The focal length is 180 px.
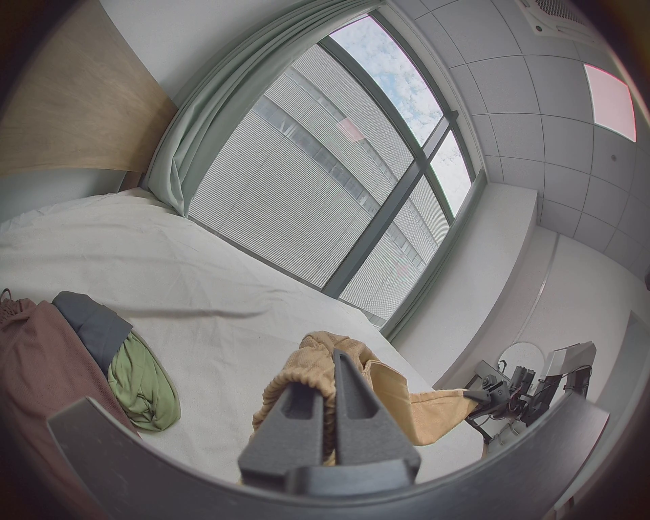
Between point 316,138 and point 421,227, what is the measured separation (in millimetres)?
1430

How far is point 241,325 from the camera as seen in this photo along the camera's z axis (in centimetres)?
46.5

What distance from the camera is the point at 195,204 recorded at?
2.928 feet

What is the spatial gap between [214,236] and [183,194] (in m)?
0.300

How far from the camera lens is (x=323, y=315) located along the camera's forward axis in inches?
38.26

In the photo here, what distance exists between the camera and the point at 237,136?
0.862 meters

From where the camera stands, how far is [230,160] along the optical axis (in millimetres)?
899

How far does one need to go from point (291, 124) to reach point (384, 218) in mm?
1062

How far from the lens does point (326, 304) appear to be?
122.9cm

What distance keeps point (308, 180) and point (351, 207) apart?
43.6 cm

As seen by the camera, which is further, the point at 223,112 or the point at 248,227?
the point at 248,227

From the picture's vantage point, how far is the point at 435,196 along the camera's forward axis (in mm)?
1751

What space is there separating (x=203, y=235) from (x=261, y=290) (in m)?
0.460

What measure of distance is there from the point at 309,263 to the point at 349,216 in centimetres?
52.3

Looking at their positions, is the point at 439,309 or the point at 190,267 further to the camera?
the point at 439,309

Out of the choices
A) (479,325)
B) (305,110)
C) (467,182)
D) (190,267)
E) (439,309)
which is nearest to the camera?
(190,267)

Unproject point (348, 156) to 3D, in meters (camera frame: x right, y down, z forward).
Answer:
(0.194, -0.812, 1.244)

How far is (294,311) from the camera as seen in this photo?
31.17 inches

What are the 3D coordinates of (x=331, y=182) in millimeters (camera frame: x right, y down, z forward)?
(62, -592, 1268)

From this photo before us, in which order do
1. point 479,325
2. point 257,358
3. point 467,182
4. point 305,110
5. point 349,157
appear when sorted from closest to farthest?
point 257,358 < point 305,110 < point 349,157 < point 479,325 < point 467,182

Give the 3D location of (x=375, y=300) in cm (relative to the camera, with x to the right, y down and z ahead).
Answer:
(55.7, 42.8, 183.3)

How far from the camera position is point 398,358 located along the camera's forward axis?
1.061 metres

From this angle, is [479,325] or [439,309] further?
[439,309]
